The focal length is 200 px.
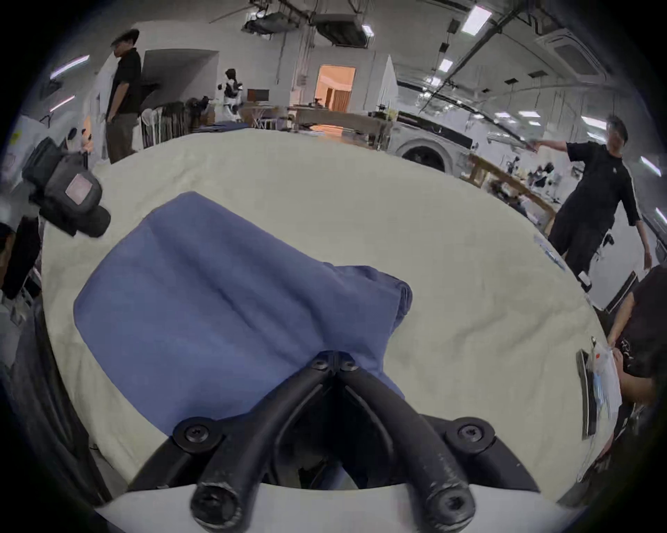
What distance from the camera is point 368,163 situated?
53.0 centimetres

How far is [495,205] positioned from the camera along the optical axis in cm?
61.3

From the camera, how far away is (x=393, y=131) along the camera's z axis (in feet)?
3.75

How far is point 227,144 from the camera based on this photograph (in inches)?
20.26

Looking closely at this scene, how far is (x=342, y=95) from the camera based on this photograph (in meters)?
4.57

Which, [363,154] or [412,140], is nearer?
[363,154]

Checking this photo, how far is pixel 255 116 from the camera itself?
3423 mm

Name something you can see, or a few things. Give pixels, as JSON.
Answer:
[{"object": "blue shirt", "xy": [231, 310]}]

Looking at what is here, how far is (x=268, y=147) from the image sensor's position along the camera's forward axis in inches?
20.32

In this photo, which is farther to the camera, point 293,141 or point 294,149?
point 293,141

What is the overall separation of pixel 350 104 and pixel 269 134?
582.4cm

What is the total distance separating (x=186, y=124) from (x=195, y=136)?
435.5 centimetres

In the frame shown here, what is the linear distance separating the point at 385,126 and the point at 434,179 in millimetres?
973

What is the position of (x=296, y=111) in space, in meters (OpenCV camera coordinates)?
(-0.303, -1.289, 1.293)

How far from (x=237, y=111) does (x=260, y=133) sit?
326.6 centimetres

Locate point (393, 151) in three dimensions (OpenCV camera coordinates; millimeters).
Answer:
(435, -844, 1243)

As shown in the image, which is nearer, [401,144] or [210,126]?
[210,126]

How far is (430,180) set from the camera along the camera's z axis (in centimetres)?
55.9
